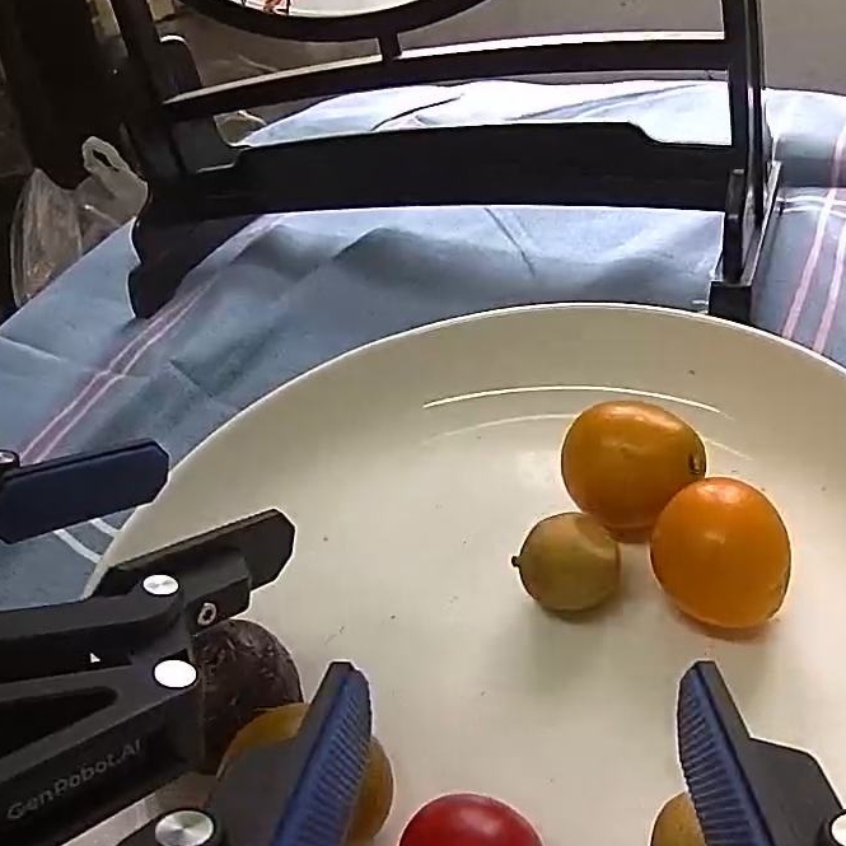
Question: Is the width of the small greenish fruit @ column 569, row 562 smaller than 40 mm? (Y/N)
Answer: Y

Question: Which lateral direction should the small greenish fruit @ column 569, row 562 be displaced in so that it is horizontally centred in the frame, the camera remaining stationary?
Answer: left

